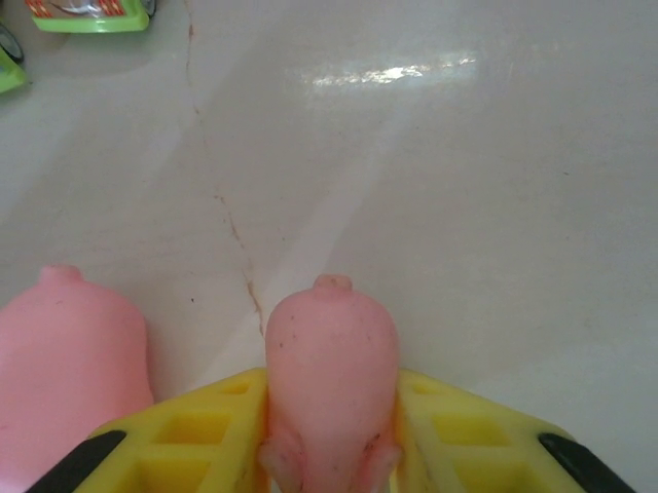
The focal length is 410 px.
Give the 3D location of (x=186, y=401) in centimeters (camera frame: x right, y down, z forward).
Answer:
(-2.6, 2.9, 7.4)

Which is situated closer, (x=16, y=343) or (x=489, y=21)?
(x=16, y=343)

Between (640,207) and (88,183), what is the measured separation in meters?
0.140

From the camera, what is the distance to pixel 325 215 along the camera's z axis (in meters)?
0.102

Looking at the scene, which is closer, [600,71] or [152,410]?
[152,410]

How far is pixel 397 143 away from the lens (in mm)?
103

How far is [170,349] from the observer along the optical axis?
0.327 feet

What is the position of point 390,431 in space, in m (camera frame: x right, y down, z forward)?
(0.012, 0.036, 0.079)

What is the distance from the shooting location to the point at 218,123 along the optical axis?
106mm

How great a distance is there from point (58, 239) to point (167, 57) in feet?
0.186

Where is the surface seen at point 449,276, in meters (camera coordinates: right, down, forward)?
(0.030, 0.007, 0.099)

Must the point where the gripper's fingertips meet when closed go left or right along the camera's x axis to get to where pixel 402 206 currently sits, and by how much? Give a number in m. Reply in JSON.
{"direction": "right", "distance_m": 0.018}

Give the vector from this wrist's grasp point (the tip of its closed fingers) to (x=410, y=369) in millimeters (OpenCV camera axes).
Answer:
(19, -4, 3)

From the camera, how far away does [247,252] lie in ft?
0.334

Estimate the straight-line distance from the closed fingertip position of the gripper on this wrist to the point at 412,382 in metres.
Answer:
0.021

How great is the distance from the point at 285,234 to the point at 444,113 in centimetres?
5.1

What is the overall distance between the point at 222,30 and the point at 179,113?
0.026 m

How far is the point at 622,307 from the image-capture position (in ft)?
0.315

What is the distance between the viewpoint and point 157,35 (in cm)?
11.0

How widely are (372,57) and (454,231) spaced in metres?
0.051

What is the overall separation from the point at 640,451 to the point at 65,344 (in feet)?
0.422

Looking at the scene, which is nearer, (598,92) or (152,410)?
(152,410)

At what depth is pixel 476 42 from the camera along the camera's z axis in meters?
0.106

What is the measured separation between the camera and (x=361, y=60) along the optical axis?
0.107 meters
